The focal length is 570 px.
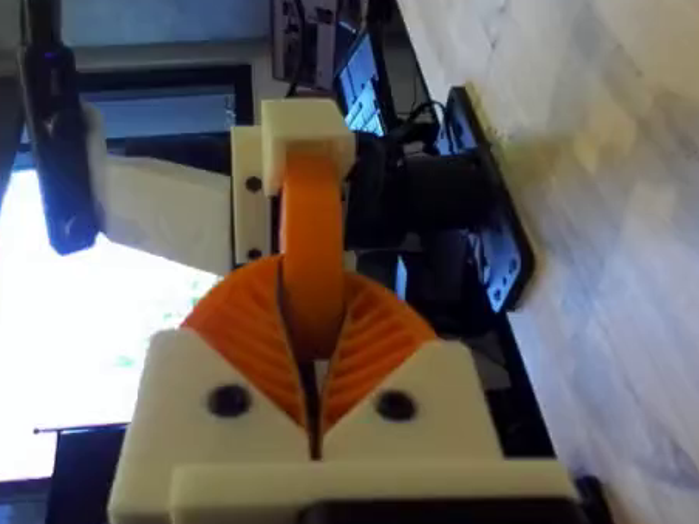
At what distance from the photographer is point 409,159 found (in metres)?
0.462

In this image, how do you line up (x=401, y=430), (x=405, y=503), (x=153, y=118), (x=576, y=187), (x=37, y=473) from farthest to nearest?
(x=153, y=118) → (x=37, y=473) → (x=576, y=187) → (x=401, y=430) → (x=405, y=503)

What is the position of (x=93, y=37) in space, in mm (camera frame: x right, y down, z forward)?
(-1147, -1007, 2428)

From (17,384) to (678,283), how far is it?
2268mm

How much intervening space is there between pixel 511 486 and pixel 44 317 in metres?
2.353

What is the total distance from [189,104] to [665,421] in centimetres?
258.5

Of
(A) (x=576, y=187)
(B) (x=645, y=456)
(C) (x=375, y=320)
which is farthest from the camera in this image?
(A) (x=576, y=187)

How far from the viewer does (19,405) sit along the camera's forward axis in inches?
78.30

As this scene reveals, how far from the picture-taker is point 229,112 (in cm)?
258.4

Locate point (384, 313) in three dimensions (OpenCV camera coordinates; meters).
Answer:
(0.010, 0.015, 0.167)

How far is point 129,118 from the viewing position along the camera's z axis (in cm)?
254.0

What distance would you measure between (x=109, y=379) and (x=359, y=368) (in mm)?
2200

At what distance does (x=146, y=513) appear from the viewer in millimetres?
102

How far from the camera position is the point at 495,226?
43.5cm

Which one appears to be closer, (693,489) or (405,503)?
(405,503)

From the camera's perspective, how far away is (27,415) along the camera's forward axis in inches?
78.20

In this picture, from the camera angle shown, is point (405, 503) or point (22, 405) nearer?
point (405, 503)

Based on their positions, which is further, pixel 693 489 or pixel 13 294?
pixel 13 294

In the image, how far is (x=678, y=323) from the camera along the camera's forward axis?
0.863 ft

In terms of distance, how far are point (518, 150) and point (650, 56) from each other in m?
0.145

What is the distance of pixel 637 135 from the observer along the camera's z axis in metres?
0.279

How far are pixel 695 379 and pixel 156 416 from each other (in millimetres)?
233

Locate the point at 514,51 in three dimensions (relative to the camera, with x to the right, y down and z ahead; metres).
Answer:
(0.114, -0.147, 0.401)
